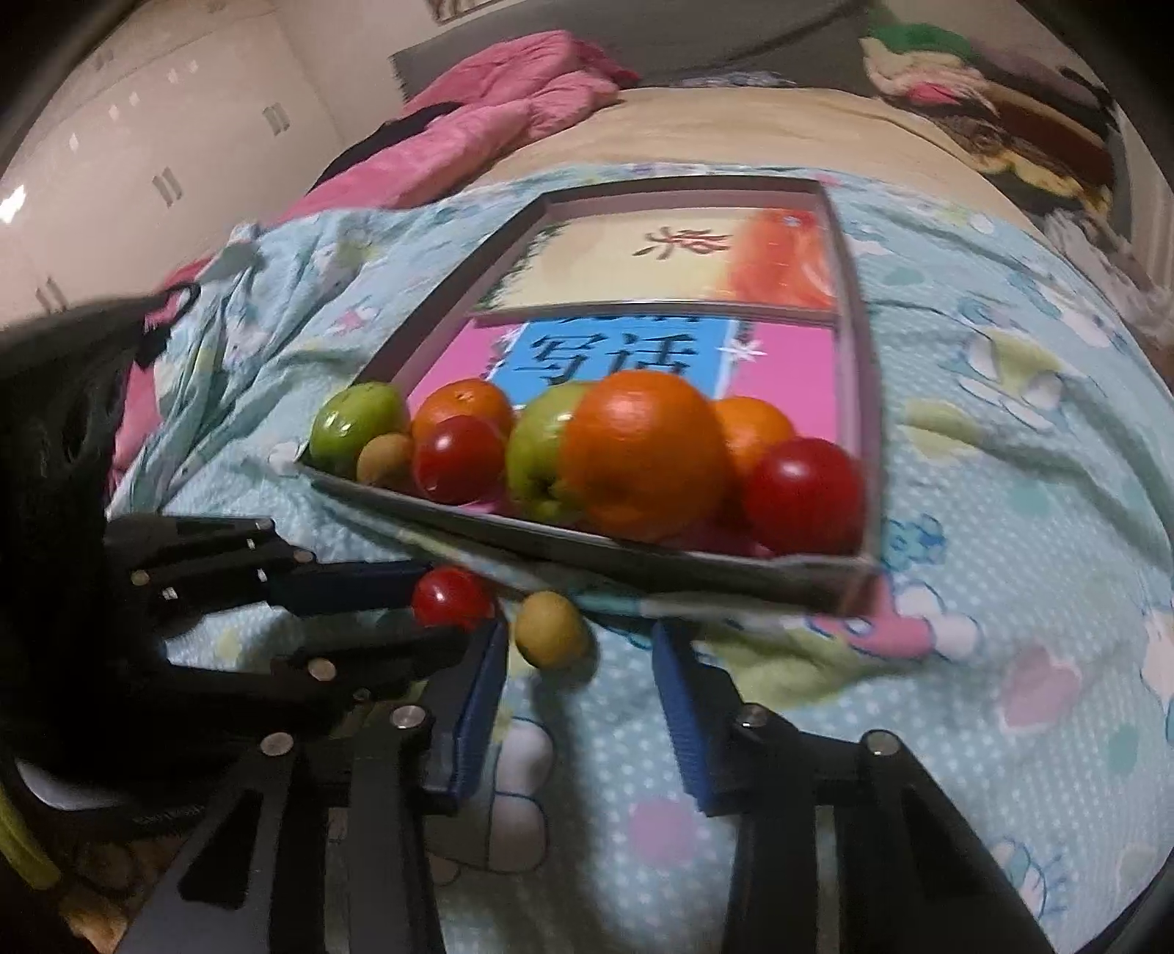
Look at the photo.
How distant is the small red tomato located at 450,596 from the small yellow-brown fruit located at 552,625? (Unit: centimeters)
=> 3.5 cm
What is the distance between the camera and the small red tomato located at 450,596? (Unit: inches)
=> 5.4 in
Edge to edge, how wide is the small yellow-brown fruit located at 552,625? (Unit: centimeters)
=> 2.1 cm
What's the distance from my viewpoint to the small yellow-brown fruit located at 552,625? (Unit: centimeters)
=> 12.6 cm
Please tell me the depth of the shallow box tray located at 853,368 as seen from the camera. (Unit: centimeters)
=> 14.0 cm
